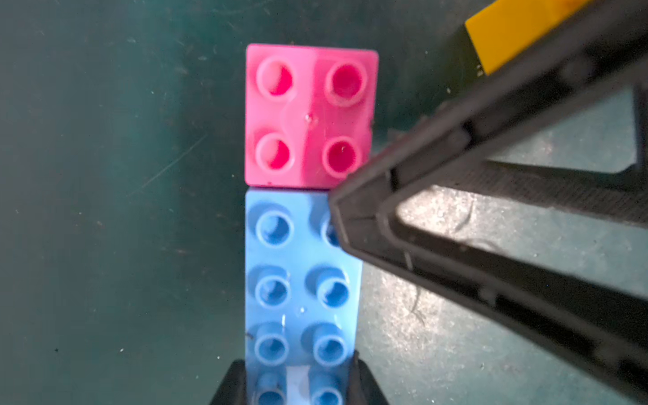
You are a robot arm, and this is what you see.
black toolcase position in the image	not found
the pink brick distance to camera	80 mm
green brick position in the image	not in view
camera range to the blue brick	85 mm
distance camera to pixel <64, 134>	115 mm
